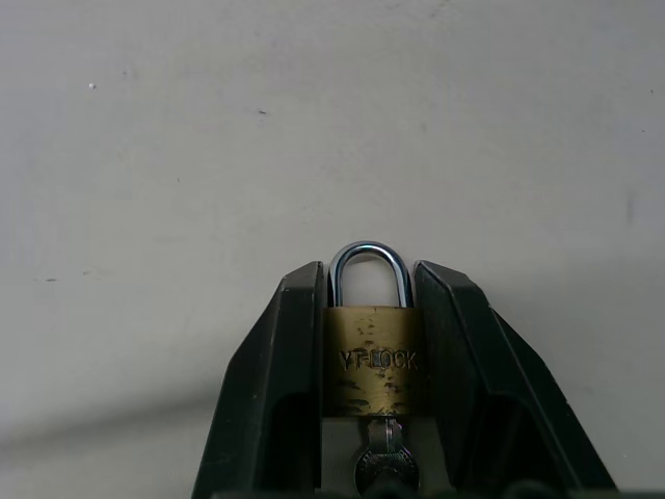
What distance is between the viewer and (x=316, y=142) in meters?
0.12

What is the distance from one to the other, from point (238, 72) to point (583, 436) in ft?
0.41

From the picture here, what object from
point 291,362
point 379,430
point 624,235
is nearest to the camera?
point 291,362

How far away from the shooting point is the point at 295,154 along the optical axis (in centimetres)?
11.6

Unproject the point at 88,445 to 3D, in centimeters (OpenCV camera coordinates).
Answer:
(-5.5, 4.4, 9.1)

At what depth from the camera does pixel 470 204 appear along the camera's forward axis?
0.363 feet

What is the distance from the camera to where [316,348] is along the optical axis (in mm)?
69

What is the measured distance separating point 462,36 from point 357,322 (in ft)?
0.33

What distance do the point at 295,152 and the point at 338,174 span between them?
0.01 m

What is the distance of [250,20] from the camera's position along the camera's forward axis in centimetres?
13.2

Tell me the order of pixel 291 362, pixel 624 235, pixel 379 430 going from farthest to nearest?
1. pixel 624 235
2. pixel 379 430
3. pixel 291 362

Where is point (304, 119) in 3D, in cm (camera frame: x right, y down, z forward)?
(-0.8, -3.9, 12.0)

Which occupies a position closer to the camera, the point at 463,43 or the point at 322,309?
the point at 322,309

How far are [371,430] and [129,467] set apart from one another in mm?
54

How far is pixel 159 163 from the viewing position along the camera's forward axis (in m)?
0.12

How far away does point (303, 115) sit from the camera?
4.74 inches

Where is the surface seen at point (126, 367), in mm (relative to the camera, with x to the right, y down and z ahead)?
(-49, 28, 96)

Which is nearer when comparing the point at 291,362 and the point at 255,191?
the point at 291,362

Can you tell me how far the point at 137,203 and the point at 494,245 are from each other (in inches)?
3.78

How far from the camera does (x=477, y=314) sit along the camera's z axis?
7.3 cm

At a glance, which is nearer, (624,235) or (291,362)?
(291,362)

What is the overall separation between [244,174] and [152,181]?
26 millimetres

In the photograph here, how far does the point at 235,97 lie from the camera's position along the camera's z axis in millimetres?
123
